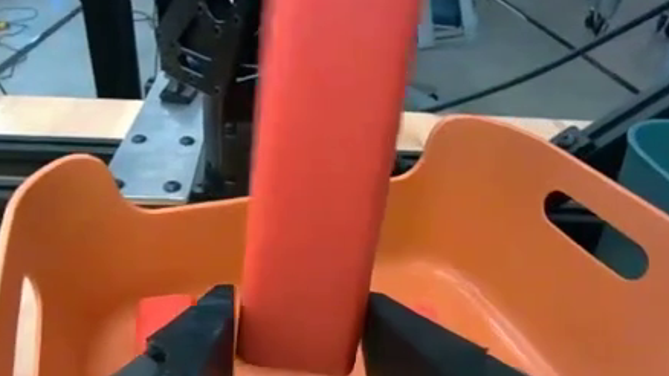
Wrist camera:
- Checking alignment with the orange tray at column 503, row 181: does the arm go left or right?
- right
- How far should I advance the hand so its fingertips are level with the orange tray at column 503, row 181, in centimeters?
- 11.0 centimeters
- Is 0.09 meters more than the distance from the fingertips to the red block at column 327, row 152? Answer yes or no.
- yes
